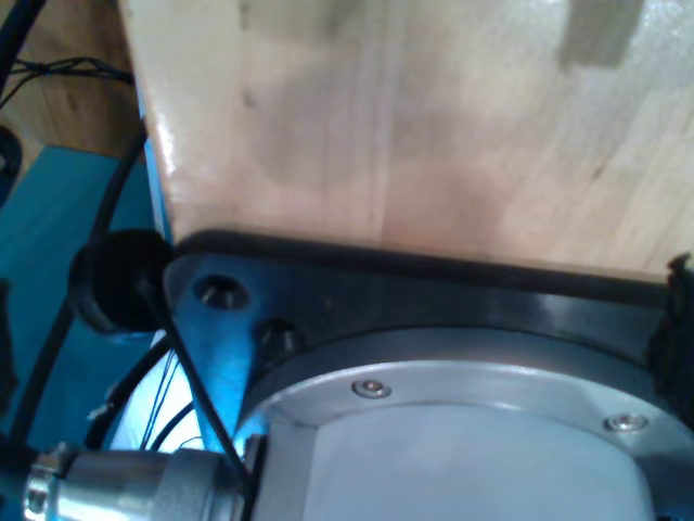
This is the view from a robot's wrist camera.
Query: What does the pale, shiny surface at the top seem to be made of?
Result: It looks like it's made of wood with a glossy finish.
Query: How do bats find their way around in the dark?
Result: Many bats use echolocation, making high-pitched calls and listening for the echoes.
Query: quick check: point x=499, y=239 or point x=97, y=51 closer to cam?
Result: point x=499, y=239
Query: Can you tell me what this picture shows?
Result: A round silver metal part with screws sits on a dark plate at the edge of a light wooden surface, with black cables and a metal connector on the left.
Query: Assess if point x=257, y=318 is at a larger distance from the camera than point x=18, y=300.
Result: no
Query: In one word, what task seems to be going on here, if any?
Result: None
